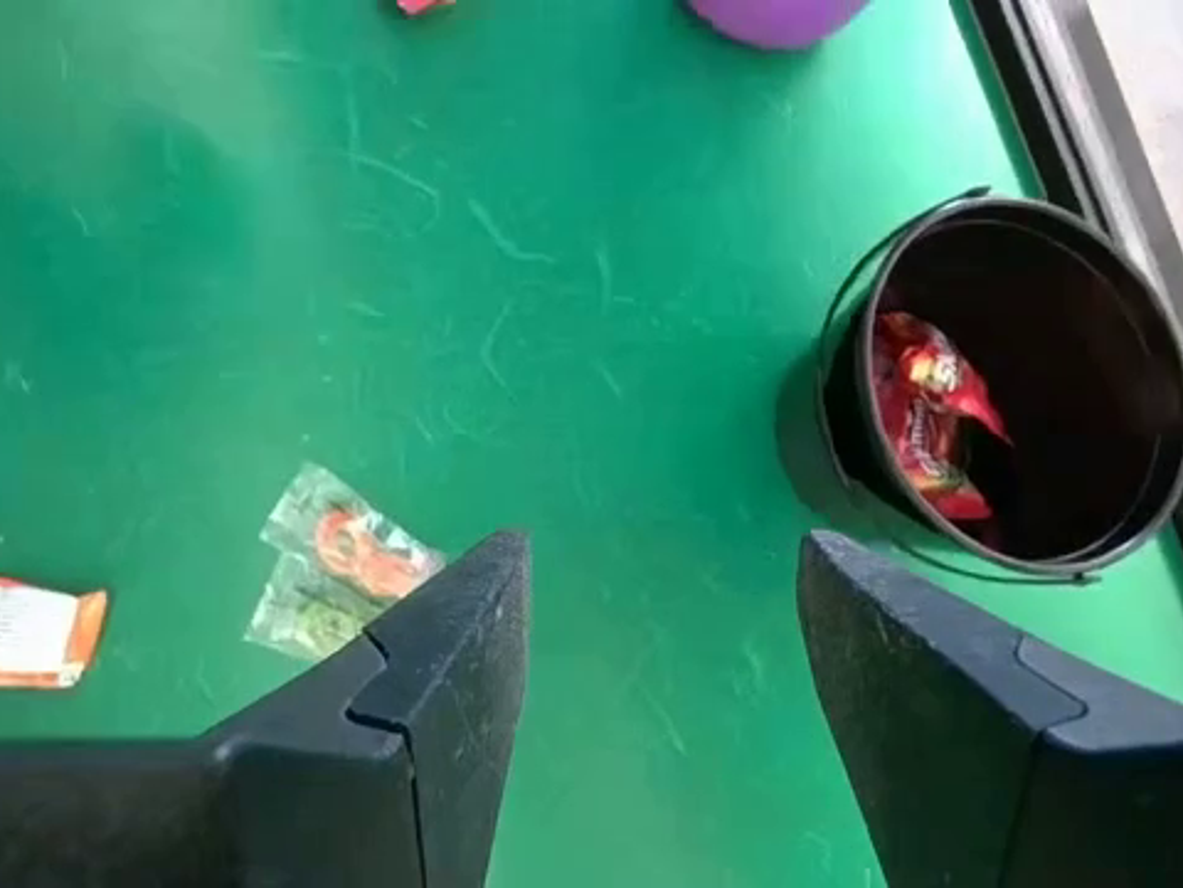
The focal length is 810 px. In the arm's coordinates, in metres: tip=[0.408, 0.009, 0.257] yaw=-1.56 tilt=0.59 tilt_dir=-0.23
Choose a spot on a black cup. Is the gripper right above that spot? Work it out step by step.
Black cup: at (1009, 395)
Where the gripper would land: (544, 600)
Offset right in the image ~ 0.223 m
Offset up in the image ~ 0.098 m
Image right, in the arm's axes = (cos(yaw), sin(yaw)) = (cos(-1.56), sin(-1.56)) = (0.011, -1.000)
Image up, in the arm's axes = (-sin(yaw), cos(yaw)) = (1.000, 0.011)
Move = offset right * image right + offset up * image up = 0.223 * (0.011, -1.000) + 0.098 * (1.000, 0.011) = (0.100, -0.222) m
New position = tip + move = (0.408, 0.009) + (0.100, -0.222) = (0.508, -0.213) m
Distance to move = sqrt(0.100**2 + (-0.222)**2) = 0.243 m
Lined up (within 0.02 m)? 0.243 >= 0.02, so no
